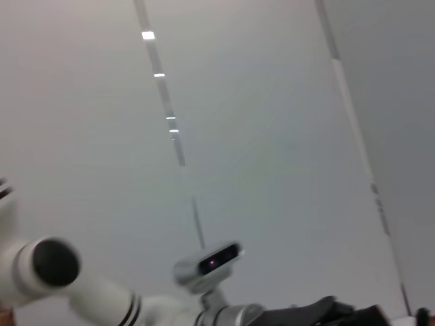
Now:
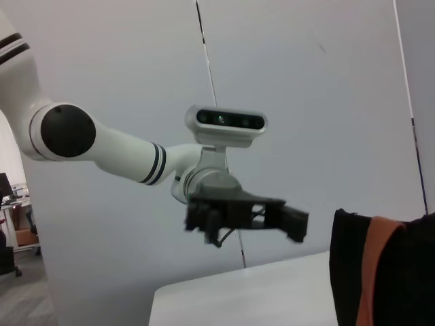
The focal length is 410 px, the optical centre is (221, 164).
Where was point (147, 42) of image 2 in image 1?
[126, 149]
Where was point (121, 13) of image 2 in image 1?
[101, 124]
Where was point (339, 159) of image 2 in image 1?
[315, 248]
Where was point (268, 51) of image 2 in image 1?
[239, 150]
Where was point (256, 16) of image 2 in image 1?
[227, 120]
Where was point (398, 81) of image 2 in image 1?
[362, 171]
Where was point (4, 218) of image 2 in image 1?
out of view
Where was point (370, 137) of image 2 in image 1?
[342, 225]
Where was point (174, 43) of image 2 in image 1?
[151, 148]
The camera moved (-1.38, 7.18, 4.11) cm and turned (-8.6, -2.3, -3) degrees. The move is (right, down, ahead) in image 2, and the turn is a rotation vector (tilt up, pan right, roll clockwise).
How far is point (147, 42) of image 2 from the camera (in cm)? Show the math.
In image 1: (126, 149)
Lens distortion: small
With the camera's turn undone = (126, 149) rotated by (8.6, 2.3, 3) degrees = (144, 82)
Shift in y = 82 − 42 = 40 px
Pixels from centre = 82 − 164 = -82 px
Depth = (focal length × move down − pixels from centre × move ahead) ÷ shift = (410 × 7.18 − (-82) × 4.11) ÷ 40 = (2943.8 − (-337.02)) ÷ 40 = 3280.82 ÷ 40 = 82.0 cm
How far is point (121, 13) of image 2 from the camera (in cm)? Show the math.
In image 1: (101, 124)
Lens distortion: small
With the camera's turn undone = (101, 124) rotated by (8.6, 2.3, 3) degrees = (120, 55)
Shift in y = 55 − 13 = 42 px
Pixels from centre = 55 − 164 = -109 px
Depth = (focal length × move down − pixels from centre × move ahead) ÷ shift = (410 × 7.18 − (-109) × 4.11) ÷ 42 = (2943.8 − (-447.99)) ÷ 42 = 3391.79 ÷ 42 = 80.8 cm
